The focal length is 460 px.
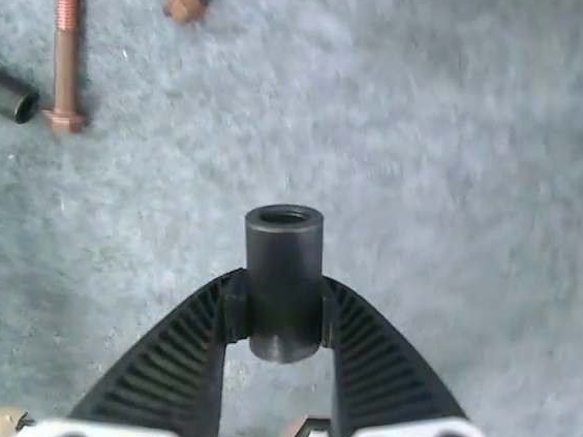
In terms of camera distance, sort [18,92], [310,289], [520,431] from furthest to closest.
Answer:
[520,431], [18,92], [310,289]

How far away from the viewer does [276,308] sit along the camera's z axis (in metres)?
0.120

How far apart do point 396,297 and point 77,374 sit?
0.192 m

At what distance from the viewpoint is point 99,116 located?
0.772ft

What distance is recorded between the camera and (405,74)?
0.218 metres

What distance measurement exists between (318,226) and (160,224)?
0.151 m

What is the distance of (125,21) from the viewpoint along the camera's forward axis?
0.221 m

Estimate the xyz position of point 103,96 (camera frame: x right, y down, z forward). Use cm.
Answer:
(-9.2, -6.0, 23.2)

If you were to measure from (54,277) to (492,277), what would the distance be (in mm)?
238

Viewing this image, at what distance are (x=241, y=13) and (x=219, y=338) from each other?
0.534 feet

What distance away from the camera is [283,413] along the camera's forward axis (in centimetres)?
28.0

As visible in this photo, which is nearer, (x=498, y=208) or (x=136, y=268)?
(x=498, y=208)

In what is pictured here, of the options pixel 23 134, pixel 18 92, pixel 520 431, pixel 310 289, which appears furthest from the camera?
pixel 520 431

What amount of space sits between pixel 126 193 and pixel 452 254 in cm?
17.3

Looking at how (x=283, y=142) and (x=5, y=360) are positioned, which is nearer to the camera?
(x=283, y=142)

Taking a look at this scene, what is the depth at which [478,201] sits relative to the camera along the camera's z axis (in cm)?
23.4

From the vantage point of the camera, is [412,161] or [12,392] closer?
[412,161]

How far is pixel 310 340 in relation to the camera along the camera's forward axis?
4.89 inches

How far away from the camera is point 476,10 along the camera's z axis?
0.208m

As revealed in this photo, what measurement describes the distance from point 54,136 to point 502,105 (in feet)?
0.727

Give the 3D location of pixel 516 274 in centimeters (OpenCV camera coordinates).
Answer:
(11.9, 3.0, 24.4)

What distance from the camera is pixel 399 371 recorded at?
0.304 ft

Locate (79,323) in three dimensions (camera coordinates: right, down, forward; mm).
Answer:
(-120, 60, 272)
